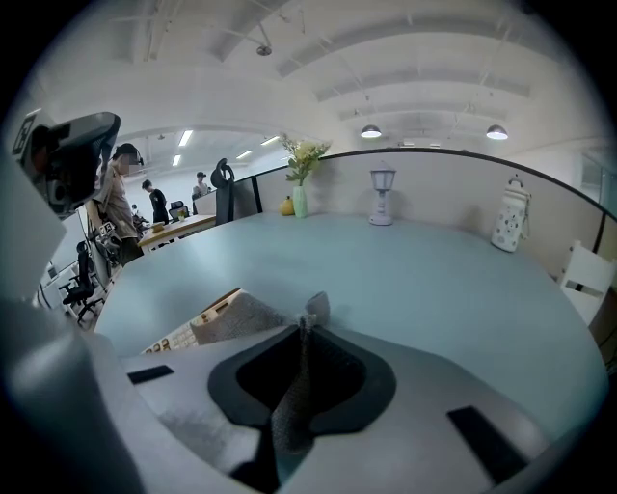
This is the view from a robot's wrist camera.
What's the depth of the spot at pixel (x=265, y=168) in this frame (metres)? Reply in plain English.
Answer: The range from the camera to the spot at pixel (x=265, y=168) is 4.863 m.
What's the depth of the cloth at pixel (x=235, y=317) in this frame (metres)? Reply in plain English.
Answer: The range from the camera to the cloth at pixel (x=235, y=317) is 0.128 m.
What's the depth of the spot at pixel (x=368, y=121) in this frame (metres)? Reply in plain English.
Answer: The range from the camera to the spot at pixel (x=368, y=121) is 3.884 m.
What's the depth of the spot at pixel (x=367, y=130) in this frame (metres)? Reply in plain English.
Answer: The range from the camera to the spot at pixel (x=367, y=130) is 2.754 m.
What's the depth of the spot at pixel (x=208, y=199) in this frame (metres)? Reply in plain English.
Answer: The range from the camera to the spot at pixel (x=208, y=199) is 1.423 m.
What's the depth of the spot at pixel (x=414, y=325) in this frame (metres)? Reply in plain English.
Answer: The range from the camera to the spot at pixel (x=414, y=325) is 0.114 m.
